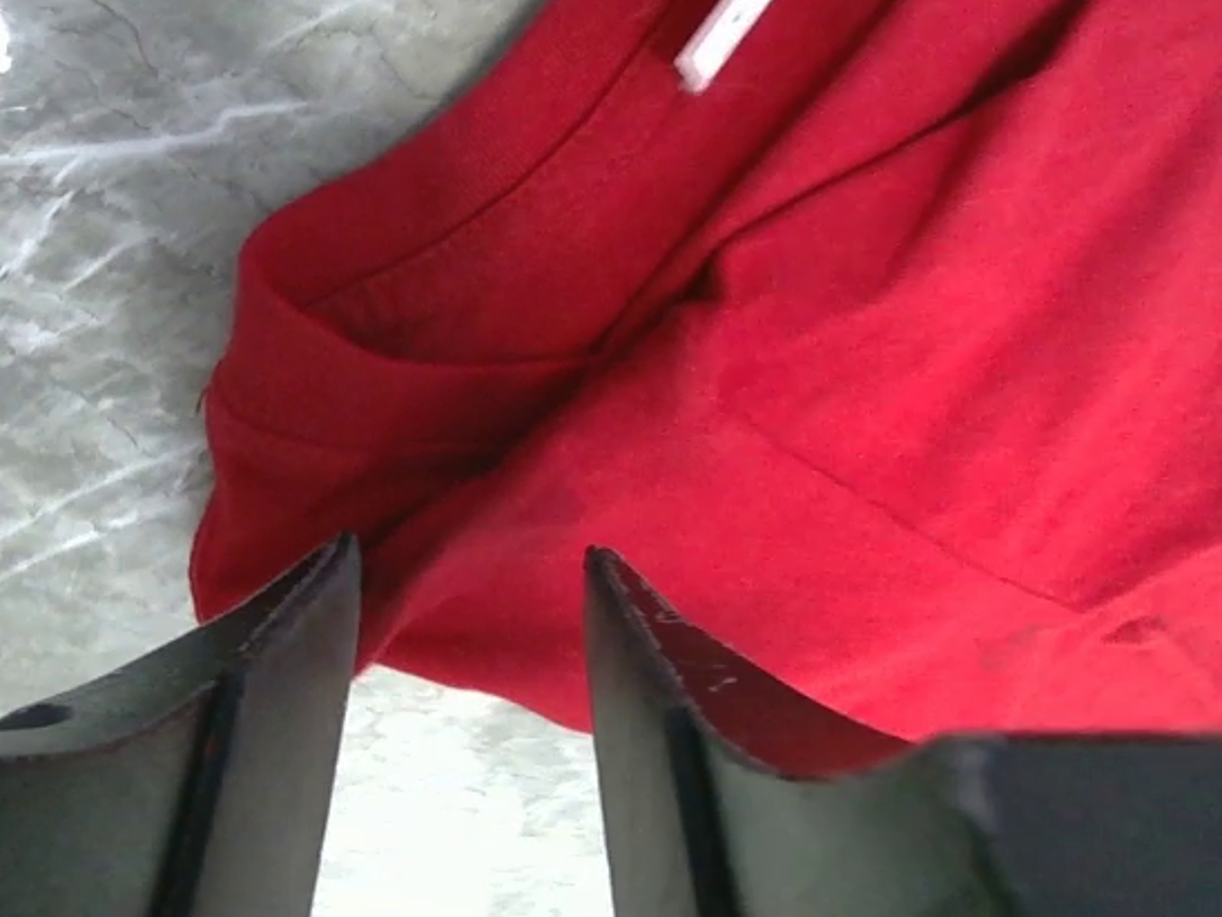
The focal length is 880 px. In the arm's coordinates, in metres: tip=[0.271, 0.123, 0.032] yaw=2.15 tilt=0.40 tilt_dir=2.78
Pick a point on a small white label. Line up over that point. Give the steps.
Small white label: pixel (743, 1)
Where the gripper would land: (455, 526)
Offset right in the image ≈ 0.040 m
Offset up in the image ≈ 0.084 m
Image right, in the arm's axes = (cos(yaw), sin(yaw)) = (cos(2.15), sin(2.15)) = (-0.547, 0.837)
Image up, in the arm's axes = (-sin(yaw), cos(yaw)) = (-0.837, -0.547)
Move = offset right * image right + offset up * image up = 0.040 * (-0.547, 0.837) + 0.084 * (-0.837, -0.547) = (-0.092, -0.012) m
New position = tip + move = (0.271, 0.123) + (-0.092, -0.012) = (0.179, 0.111) m
Length of the move = sqrt((-0.092)^2 + (-0.012)^2) = 0.093 m
Lined up already (within 0.02 m)? 0.093 >= 0.02, so no
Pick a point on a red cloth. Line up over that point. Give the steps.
Red cloth: pixel (844, 335)
Where the gripper would land: (455, 526)
Offset right in the image ≈ 0.074 m
Offset up in the image ≈ 0.026 m
Image right, in the arm's axes = (cos(yaw), sin(yaw)) = (cos(2.15), sin(2.15)) = (-0.547, 0.837)
Image up, in the arm's axes = (-sin(yaw), cos(yaw)) = (-0.837, -0.547)
Move = offset right * image right + offset up * image up = 0.074 * (-0.547, 0.837) + 0.026 * (-0.837, -0.547) = (-0.062, 0.048) m
New position = tip + move = (0.271, 0.123) + (-0.062, 0.048) = (0.209, 0.171) m
Length of the move = sqrt((-0.062)^2 + 0.048^2) = 0.078 m
Lined up already (within 0.02 m)? 0.078 >= 0.02, so no
